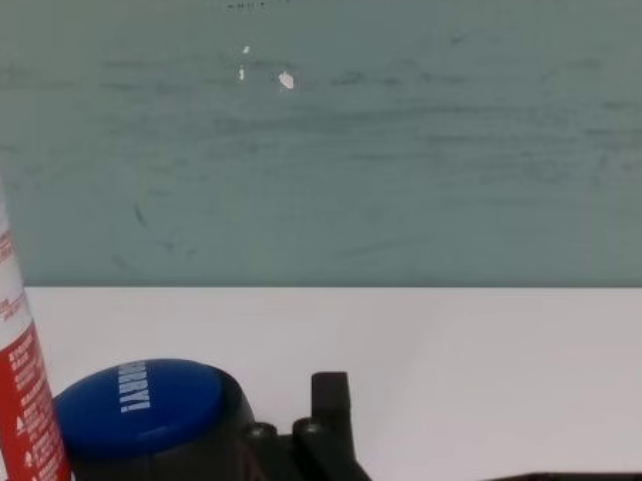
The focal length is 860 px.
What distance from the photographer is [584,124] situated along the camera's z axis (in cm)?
45.3

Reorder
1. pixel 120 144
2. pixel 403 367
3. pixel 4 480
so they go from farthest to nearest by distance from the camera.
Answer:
1. pixel 120 144
2. pixel 403 367
3. pixel 4 480

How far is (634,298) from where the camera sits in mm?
459

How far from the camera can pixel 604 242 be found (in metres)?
0.470

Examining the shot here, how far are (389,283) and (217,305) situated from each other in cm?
10.3

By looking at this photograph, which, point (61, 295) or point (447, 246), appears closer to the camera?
point (447, 246)

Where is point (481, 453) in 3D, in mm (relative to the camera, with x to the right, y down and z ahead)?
(61, 81, 329)

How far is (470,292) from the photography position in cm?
48.7

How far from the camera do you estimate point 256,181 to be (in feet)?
1.673

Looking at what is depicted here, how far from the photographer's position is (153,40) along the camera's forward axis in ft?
1.634

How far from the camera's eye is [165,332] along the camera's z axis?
475 millimetres

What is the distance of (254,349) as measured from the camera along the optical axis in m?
0.440

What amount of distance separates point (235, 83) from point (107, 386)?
22.7cm

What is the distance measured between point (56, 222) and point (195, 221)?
97 mm

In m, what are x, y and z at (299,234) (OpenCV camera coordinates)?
(-0.013, -0.004, 0.514)

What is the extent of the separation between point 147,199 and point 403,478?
0.279 metres

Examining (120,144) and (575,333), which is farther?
(120,144)

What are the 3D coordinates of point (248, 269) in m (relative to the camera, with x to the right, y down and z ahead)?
(-0.045, 0.018, 0.530)

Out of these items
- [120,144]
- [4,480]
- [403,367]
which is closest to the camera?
[4,480]

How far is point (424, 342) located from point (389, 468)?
114 millimetres

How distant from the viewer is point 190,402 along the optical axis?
313mm

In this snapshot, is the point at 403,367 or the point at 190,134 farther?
the point at 190,134

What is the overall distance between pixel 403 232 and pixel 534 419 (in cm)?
17.0
